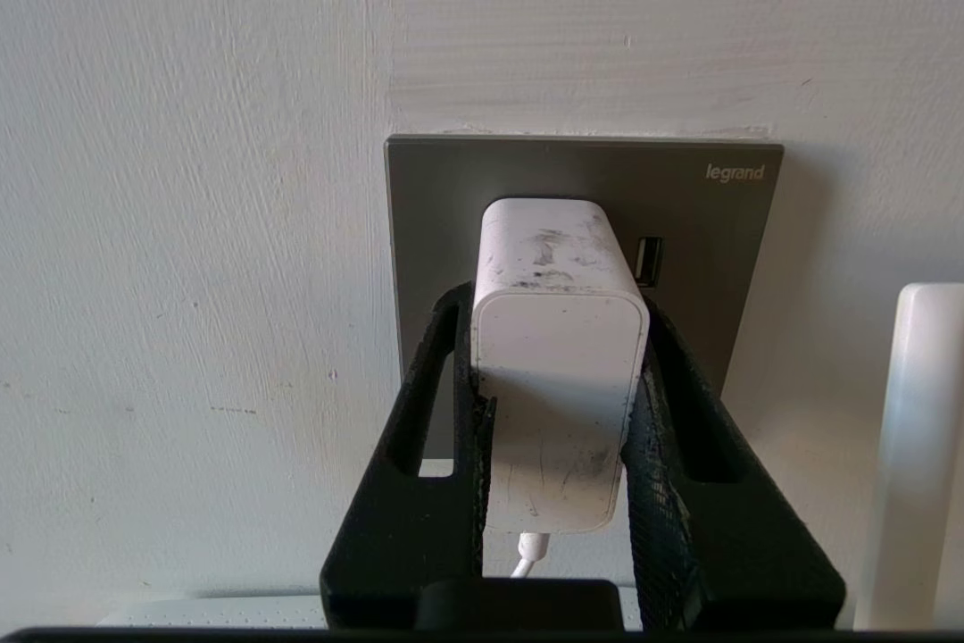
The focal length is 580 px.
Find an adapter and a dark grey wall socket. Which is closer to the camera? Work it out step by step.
Adapter: at (557, 357), depth: about 9.8 cm
Dark grey wall socket: at (700, 232), depth: about 13.1 cm
Comparison: 9.8 < 13.1
Closer to the camera: adapter
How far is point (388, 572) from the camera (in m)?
0.067
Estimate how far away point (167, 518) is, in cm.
18.7
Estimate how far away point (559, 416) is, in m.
0.105
